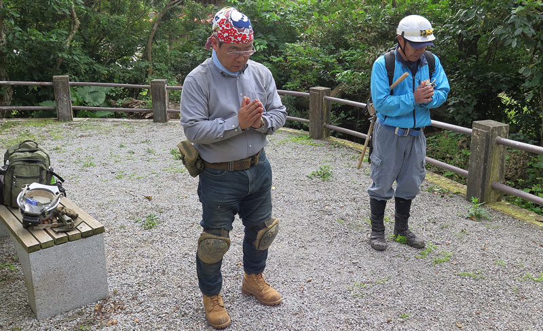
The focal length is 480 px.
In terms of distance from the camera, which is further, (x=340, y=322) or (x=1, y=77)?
(x=1, y=77)

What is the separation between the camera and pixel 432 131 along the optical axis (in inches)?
390

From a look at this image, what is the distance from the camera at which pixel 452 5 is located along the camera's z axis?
7762 millimetres

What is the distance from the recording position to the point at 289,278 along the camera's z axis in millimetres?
3807

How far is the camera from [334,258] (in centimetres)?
416

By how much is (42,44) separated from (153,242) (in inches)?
310

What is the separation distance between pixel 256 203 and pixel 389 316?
1.23m

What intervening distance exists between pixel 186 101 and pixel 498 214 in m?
3.83

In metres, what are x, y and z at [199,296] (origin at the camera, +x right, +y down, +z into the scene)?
(-0.54, 0.98, 3.54)

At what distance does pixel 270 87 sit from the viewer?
3.09 metres

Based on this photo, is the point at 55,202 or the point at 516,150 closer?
the point at 55,202

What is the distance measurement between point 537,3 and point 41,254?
570 centimetres

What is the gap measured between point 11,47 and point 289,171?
7.34 metres

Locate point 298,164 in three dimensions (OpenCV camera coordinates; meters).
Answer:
(0.41, -0.02, 7.04)

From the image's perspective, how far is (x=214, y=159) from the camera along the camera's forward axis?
2877mm

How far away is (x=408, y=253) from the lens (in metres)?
4.22

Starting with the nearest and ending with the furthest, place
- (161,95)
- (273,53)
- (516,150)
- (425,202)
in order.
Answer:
(425,202) → (516,150) → (161,95) → (273,53)

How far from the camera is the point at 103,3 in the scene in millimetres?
12758

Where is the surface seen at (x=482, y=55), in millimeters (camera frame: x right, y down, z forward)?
(3825, -1989, 8633)

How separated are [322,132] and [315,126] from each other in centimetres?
16

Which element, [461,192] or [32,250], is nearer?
[32,250]

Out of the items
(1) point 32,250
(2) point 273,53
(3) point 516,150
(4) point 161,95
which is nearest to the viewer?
(1) point 32,250

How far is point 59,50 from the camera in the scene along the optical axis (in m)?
10.7
